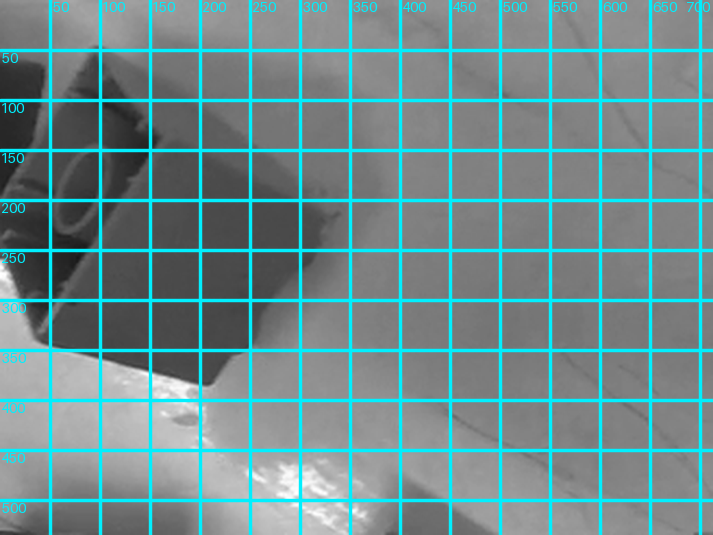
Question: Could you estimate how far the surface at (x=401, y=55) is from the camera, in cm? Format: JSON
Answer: {"answer_cm": 12.7}

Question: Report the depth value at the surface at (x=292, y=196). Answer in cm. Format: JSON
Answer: {"answer_cm": 11.6}

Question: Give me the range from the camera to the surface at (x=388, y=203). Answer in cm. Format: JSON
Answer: {"answer_cm": 13.0}

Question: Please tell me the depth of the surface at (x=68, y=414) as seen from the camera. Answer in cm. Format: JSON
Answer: {"answer_cm": 14.2}

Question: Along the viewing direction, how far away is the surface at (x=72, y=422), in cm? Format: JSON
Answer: {"answer_cm": 14.2}

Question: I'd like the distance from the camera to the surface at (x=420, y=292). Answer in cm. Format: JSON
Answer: {"answer_cm": 13.2}

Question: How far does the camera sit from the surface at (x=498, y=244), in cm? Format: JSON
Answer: {"answer_cm": 12.9}

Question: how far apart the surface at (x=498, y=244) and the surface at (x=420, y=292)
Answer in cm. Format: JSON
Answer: {"answer_cm": 1.4}

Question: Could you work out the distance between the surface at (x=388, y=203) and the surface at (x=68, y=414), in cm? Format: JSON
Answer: {"answer_cm": 6.3}

